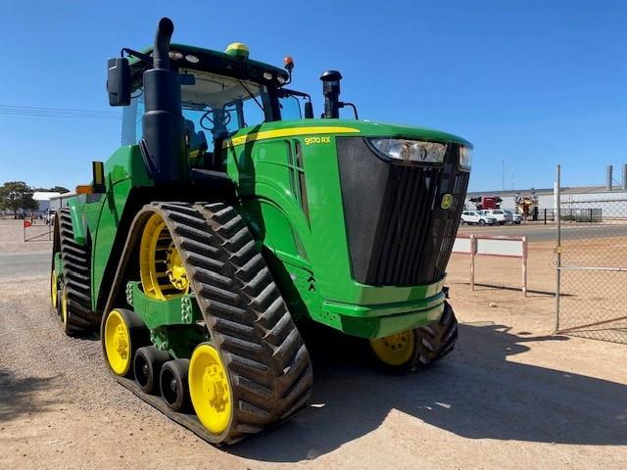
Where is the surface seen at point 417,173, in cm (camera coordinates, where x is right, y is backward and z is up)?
(68, -346, 40)

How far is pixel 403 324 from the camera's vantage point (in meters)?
3.63

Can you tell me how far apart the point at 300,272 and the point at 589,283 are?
10246 millimetres

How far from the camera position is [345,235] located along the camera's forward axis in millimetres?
3471

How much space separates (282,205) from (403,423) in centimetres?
186

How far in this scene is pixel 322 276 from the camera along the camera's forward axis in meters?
3.62

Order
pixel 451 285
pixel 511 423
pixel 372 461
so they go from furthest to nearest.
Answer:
1. pixel 451 285
2. pixel 511 423
3. pixel 372 461

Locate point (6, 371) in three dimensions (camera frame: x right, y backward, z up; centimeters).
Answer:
(-303, -521, -135)

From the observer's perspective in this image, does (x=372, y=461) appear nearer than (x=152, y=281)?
Yes

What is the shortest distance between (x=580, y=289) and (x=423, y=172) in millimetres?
8937

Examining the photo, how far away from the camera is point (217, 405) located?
11.8ft

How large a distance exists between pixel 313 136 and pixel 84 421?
107 inches

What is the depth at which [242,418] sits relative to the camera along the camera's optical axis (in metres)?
3.26

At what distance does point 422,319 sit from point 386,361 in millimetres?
1582

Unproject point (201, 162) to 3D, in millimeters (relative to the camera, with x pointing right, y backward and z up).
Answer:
(-1034, -4871, 673)

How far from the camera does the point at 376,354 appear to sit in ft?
17.1

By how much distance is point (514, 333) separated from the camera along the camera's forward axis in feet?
22.9

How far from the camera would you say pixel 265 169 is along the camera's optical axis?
13.2 ft

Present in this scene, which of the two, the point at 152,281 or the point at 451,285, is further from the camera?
the point at 451,285

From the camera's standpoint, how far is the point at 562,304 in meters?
9.10

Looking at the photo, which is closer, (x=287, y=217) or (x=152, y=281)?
(x=287, y=217)

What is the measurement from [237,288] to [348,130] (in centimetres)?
128

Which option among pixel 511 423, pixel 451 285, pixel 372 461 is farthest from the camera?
pixel 451 285
